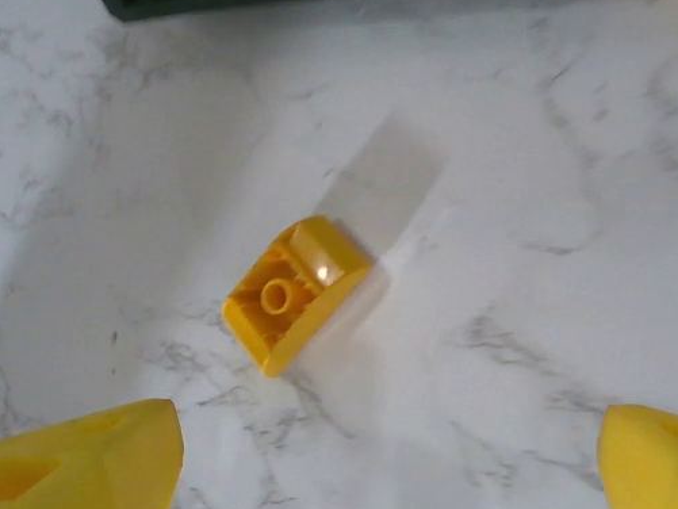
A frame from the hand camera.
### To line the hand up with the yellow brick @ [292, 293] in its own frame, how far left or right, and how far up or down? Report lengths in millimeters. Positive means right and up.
(-37, -36)

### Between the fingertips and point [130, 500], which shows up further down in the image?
point [130, 500]

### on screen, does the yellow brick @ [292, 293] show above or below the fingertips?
above

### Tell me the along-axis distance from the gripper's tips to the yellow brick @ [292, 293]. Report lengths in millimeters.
103

